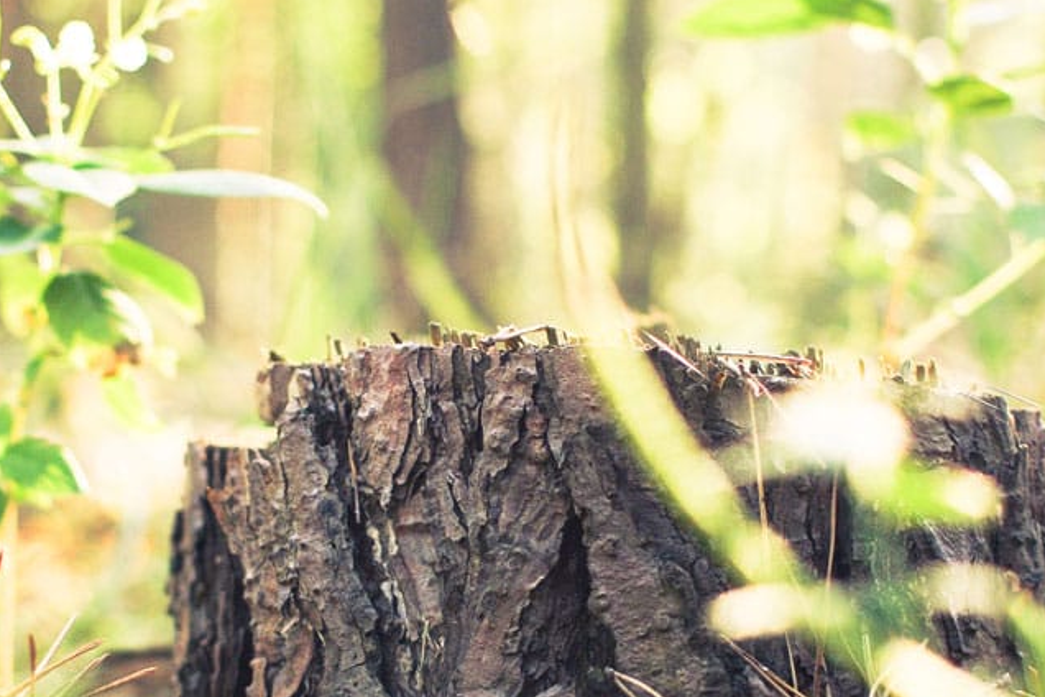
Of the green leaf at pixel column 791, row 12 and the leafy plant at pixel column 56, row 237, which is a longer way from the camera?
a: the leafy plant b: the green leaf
b
